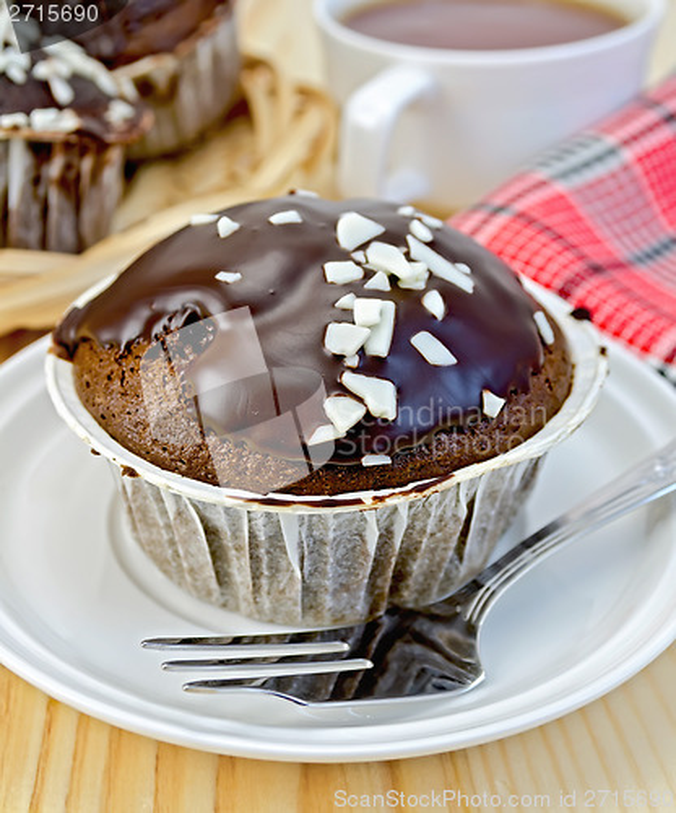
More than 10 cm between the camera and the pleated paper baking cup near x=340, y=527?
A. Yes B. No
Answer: A
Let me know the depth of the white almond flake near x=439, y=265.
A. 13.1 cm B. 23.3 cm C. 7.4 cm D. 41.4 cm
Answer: B
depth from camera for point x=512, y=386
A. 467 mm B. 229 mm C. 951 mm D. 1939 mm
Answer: B
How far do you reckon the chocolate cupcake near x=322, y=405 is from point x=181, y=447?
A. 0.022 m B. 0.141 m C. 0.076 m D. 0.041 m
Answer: A
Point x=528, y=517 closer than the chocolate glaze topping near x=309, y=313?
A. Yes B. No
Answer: B
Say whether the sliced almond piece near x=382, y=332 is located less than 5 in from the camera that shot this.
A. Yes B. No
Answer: B
